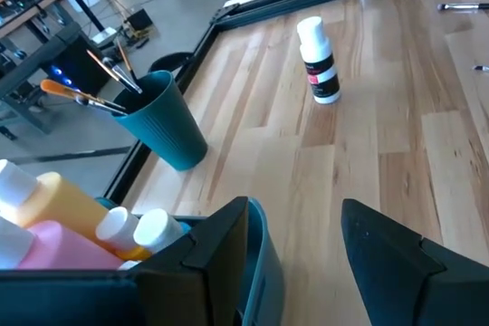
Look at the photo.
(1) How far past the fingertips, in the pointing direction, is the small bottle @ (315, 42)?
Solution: 24.0 cm
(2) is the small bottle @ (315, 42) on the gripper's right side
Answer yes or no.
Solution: yes
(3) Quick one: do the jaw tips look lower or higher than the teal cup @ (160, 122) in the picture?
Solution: lower
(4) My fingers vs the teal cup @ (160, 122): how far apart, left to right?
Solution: left: 13.0 cm
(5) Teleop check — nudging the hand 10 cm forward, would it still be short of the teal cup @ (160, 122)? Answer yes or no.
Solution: yes
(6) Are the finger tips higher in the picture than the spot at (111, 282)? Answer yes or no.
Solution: yes
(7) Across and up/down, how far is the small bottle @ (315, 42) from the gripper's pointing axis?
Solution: right: 3.8 cm, then up: 7.2 cm
